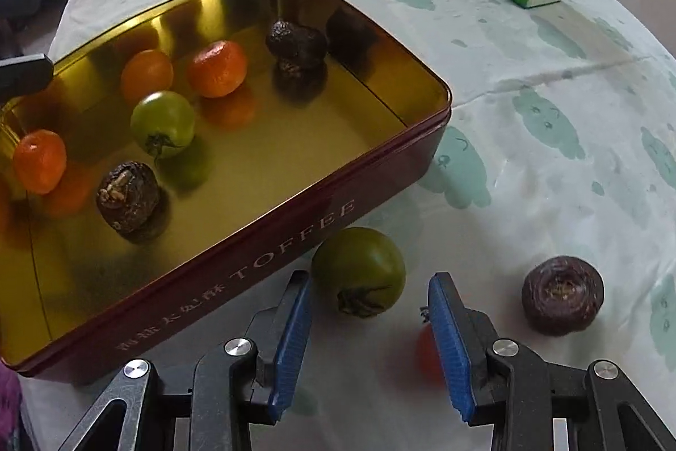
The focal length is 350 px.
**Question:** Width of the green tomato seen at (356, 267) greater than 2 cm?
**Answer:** Yep.

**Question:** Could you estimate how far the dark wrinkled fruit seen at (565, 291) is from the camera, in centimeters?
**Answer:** 13.6 cm.

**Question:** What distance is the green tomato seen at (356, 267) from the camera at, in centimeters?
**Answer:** 12.6 cm.

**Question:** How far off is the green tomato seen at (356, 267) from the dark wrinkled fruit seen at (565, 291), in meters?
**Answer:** 0.095 m.

